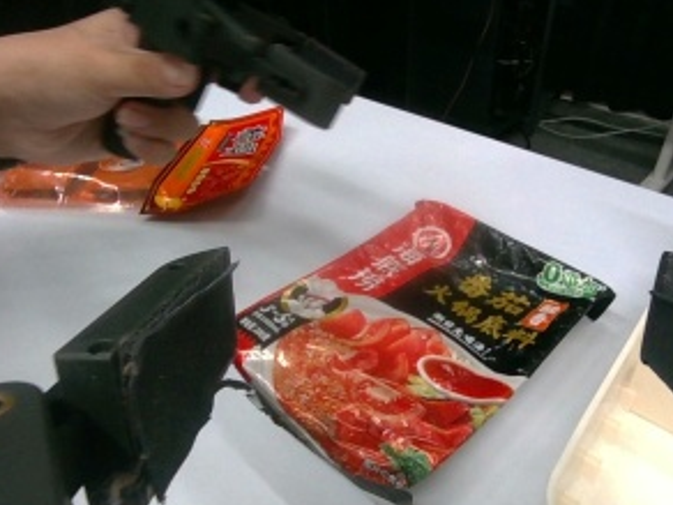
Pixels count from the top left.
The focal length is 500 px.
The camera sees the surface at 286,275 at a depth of 0.367 m.
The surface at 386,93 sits 1.668 m from the camera.
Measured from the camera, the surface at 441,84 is 1.600 m away.
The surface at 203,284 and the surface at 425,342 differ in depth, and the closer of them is the surface at 203,284.
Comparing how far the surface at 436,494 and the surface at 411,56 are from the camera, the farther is the surface at 411,56.
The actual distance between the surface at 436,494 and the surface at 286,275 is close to 0.186 m.
